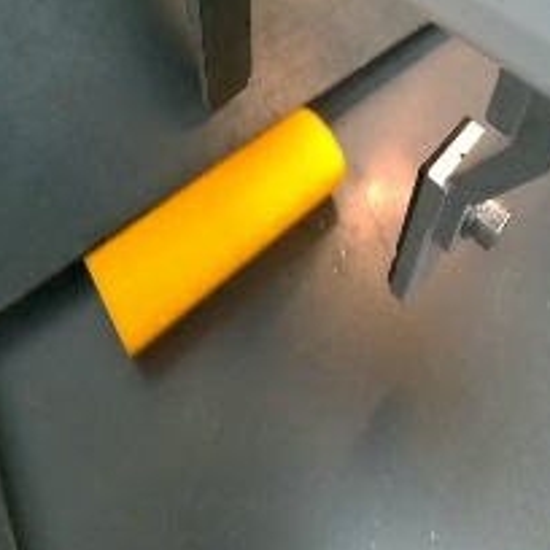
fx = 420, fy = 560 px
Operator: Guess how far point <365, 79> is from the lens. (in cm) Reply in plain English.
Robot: Maybe 22.1 cm.
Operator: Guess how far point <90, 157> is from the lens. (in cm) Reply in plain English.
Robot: Maybe 16.0 cm.
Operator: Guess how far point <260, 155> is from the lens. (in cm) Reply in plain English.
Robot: Maybe 16.4 cm.
